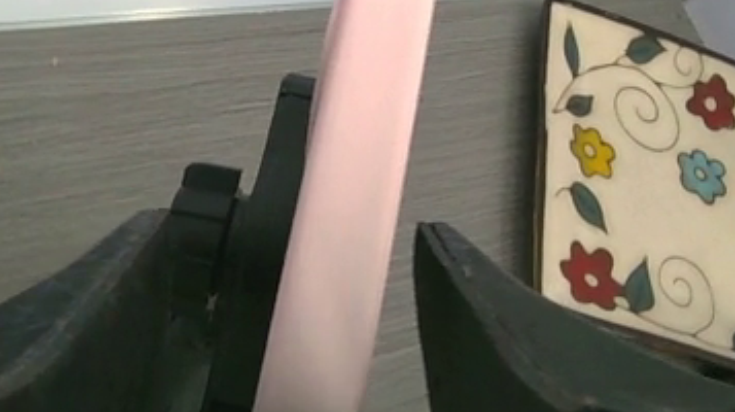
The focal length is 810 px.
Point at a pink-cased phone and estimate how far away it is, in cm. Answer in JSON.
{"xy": [375, 42], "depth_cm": 10.3}
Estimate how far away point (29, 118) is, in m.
0.377
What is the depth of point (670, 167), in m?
0.481
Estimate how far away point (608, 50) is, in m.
0.503
